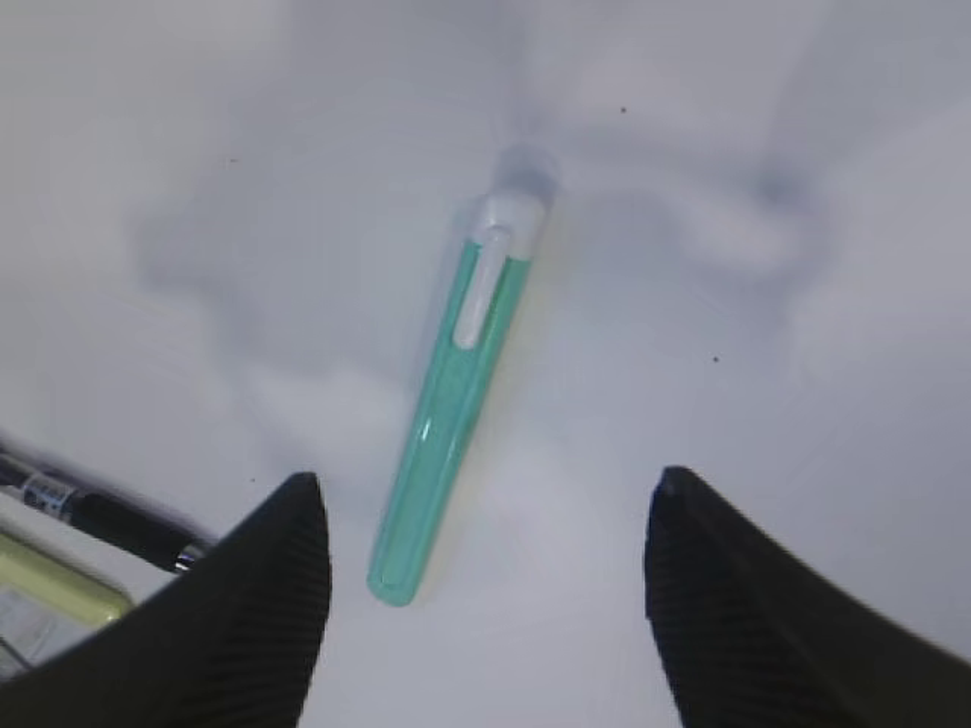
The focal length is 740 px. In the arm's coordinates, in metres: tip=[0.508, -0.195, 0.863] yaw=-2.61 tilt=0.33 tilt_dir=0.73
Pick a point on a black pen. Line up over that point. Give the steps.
Black pen: at (99, 514)
Going straight down, the gripper lands at: (565, 318)
Offset right in the picture ≈ -0.141 m
Offset up in the picture ≈ -0.082 m
Picture right, in the arm's axes = (cos(yaw), sin(yaw)) = (cos(-2.61), sin(-2.61)) = (-0.862, -0.507)
Picture up, in the arm's axes = (-sin(yaw), cos(yaw)) = (0.507, -0.862)
Move = offset right * picture right + offset up * picture up = -0.141 * (-0.862, -0.507) + (-0.082) * (0.507, -0.862) = (0.080, 0.142) m
Goal = tip + move = (0.508, -0.195) + (0.080, 0.142) = (0.588, -0.053) m
Distance to move = sqrt(0.080^2 + 0.142^2) = 0.163 m
Lined up before the move (within 0.02 m)? 0.163 >= 0.02, so no
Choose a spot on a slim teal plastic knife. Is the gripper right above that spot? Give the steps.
Slim teal plastic knife: at (496, 254)
Going straight down, the gripper lands at: (565, 318)
Offset right in the picture ≈ -0.014 m
Offset up in the picture ≈ 0.019 m
Picture right, in the arm's axes = (cos(yaw), sin(yaw)) = (cos(-2.61), sin(-2.61)) = (-0.862, -0.507)
Picture up, in the arm's axes = (-sin(yaw), cos(yaw)) = (0.507, -0.862)
Move = offset right * picture right + offset up * picture up = -0.014 * (-0.862, -0.507) + 0.019 * (0.507, -0.862) = (0.022, -0.009) m
Goal = tip + move = (0.508, -0.195) + (0.022, -0.009) = (0.530, -0.204) m
Distance to move = sqrt(0.022^2 + (-0.009)^2) = 0.024 m
Lined up (within 0.02 m)? 0.024 >= 0.02, so no
